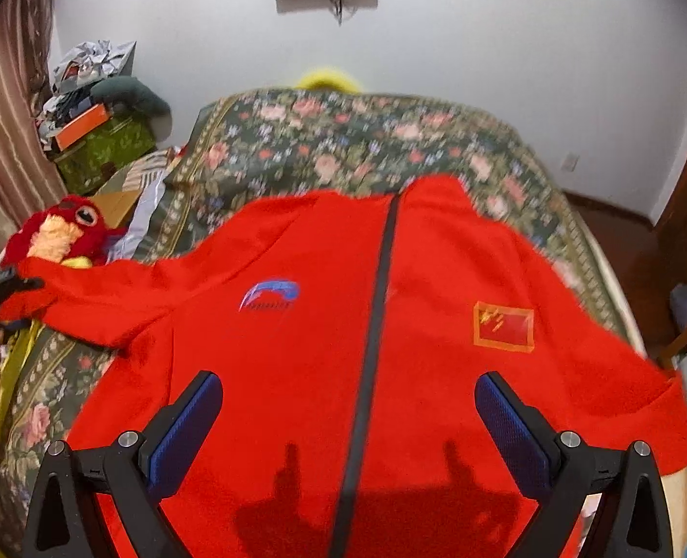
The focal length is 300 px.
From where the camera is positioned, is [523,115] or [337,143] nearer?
[337,143]

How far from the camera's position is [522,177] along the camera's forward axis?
423 millimetres

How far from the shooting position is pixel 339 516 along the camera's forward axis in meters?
0.15

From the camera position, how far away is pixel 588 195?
1.24m

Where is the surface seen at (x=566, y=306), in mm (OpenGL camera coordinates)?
(239, -27, -256)

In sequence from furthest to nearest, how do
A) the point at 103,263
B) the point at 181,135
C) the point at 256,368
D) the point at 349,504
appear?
the point at 181,135 > the point at 103,263 > the point at 256,368 > the point at 349,504

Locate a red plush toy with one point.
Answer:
(59, 232)

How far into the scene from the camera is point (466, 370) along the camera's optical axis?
205 mm

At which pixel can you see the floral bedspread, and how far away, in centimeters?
(355, 140), 49.0 centimeters

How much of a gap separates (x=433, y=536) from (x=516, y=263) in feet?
0.82

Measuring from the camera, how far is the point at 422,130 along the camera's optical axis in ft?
1.60

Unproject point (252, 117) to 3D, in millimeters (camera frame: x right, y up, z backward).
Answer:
(-169, 300, -480)

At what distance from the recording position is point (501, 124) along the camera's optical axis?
564mm

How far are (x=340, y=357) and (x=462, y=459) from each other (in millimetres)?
119

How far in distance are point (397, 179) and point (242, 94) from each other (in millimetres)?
391

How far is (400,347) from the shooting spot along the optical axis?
0.722ft

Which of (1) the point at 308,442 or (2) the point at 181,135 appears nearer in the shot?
(1) the point at 308,442

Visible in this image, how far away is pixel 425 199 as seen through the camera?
323mm

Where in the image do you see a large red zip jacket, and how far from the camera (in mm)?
[306,358], 223 mm

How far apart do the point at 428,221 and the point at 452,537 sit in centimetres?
27.8
